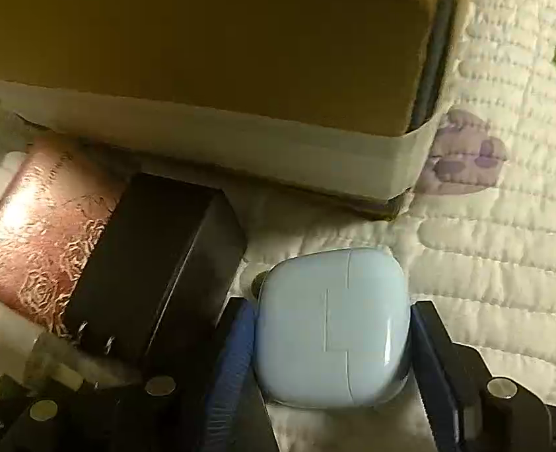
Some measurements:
farther item, pixel column 125, row 20 vs pixel column 493, row 191	pixel column 493, row 191
larger camera distance pixel column 2, row 263 or pixel column 553, row 359	pixel column 2, row 263
depth reading for pixel column 401, row 299 (metres)	0.109
depth to pixel column 377, row 310 (metres)	0.108
pixel column 417, row 326 distance to camera (metres)	0.103
